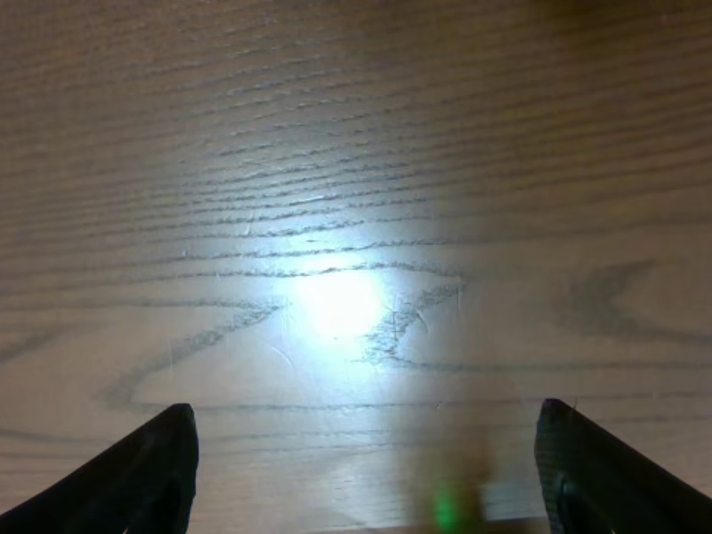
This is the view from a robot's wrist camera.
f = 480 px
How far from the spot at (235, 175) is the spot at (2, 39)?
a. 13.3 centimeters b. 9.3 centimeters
b. 9.3 centimeters
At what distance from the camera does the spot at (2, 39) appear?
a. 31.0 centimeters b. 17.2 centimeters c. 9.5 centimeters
b. 17.2 centimeters
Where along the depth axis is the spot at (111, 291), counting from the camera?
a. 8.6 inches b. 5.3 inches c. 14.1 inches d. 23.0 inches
a. 8.6 inches
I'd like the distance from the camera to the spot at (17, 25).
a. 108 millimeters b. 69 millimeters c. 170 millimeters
c. 170 millimeters
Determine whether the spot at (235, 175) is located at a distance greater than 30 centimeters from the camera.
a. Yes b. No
b. No
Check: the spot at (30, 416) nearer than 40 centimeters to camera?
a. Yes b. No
a. Yes
